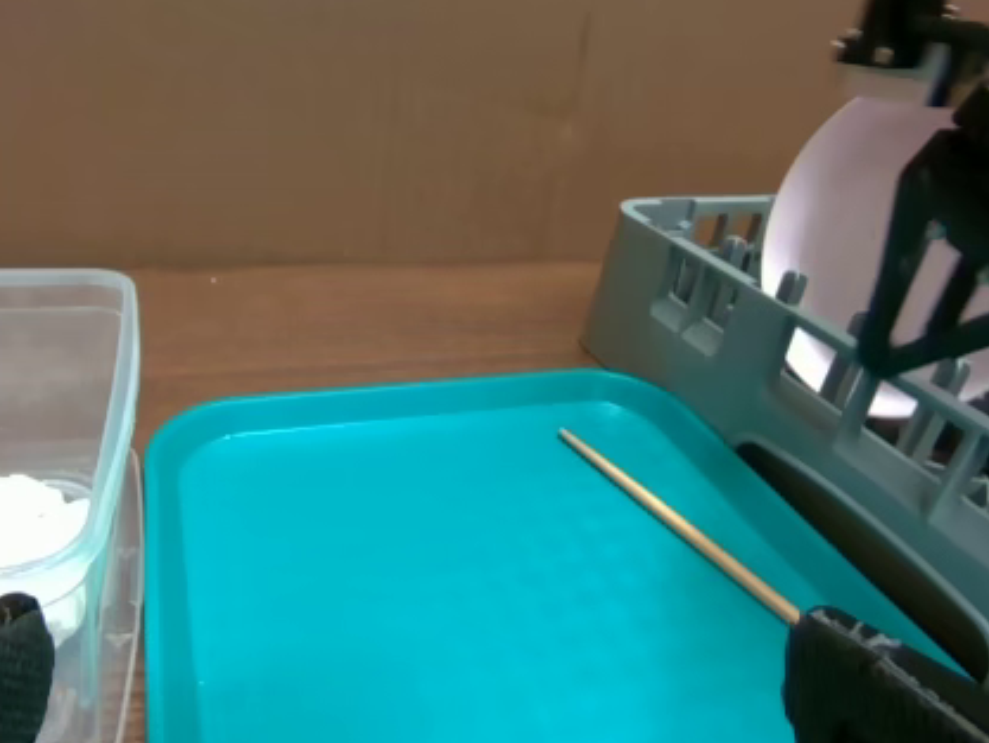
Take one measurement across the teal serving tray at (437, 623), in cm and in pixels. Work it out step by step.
True size ≈ 30.8 cm
Edges: (147, 584), (861, 577)
Apparent size = sqrt((861 - 147)^2 + (584 - 577)^2) = 714 px
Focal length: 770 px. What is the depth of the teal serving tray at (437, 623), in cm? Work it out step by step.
Distance = focal length * true size / apparent size = 770 * 30.8 / 714 = 33.2 cm
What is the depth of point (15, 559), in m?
0.281
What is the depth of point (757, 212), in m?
0.557
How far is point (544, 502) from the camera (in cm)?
38.3
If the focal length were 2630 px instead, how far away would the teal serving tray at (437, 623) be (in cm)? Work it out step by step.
Distance = focal length * true size / apparent size = 2630 * 30.8 / 714 = 113.5 cm
